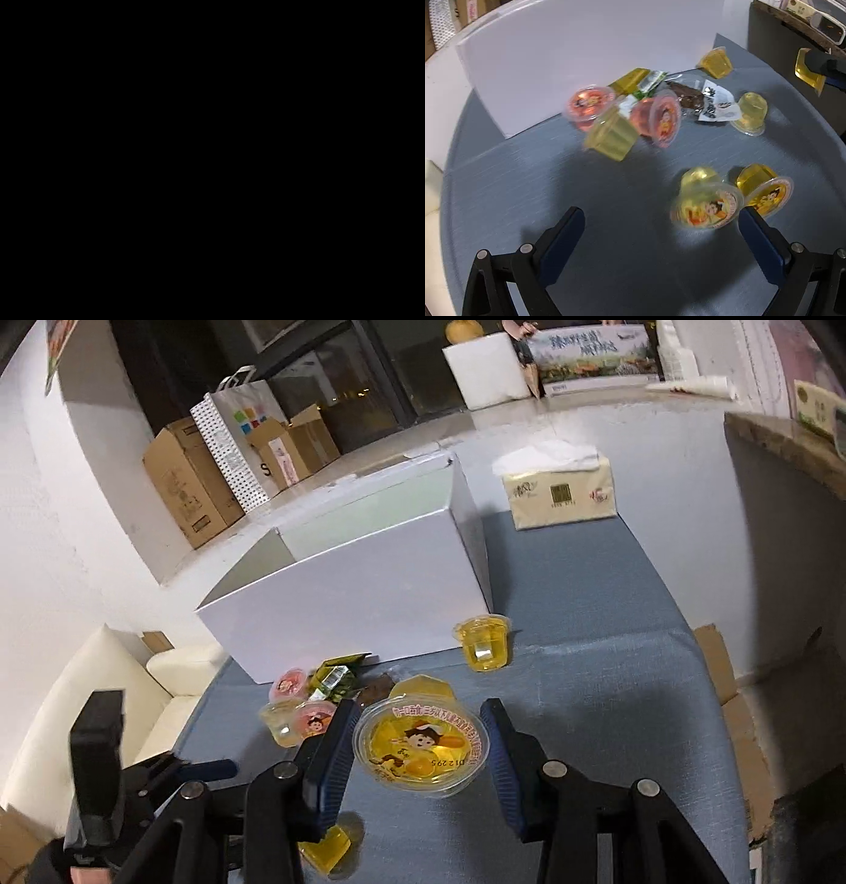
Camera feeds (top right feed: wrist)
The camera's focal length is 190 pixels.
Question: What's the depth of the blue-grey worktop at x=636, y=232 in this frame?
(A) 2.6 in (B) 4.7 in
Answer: B

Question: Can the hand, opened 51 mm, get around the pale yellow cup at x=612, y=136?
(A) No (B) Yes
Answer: B

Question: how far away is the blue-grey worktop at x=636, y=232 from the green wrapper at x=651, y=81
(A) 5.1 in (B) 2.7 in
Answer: A

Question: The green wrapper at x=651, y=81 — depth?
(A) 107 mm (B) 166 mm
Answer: B

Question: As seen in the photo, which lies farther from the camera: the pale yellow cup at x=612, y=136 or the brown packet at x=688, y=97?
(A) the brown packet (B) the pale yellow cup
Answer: A

